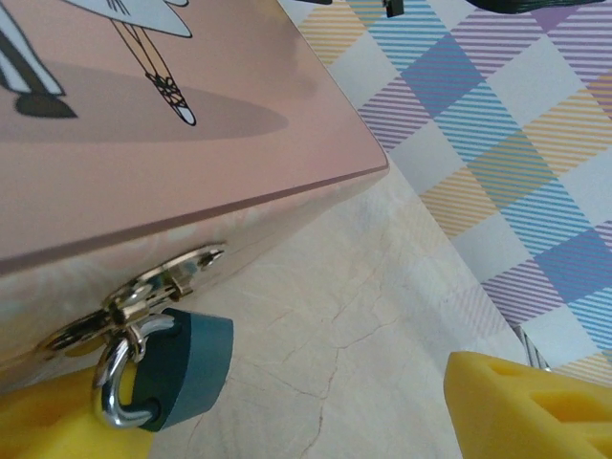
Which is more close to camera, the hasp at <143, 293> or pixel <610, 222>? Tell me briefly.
the hasp at <143, 293>
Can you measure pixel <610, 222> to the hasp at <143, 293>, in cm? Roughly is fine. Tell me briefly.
~65 centimeters
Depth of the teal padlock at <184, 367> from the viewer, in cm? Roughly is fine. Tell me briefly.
Close to 7 centimeters.
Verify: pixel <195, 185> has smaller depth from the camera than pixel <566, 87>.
Yes
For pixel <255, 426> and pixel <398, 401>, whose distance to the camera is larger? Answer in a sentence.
Pixel <398, 401> sits farther back.
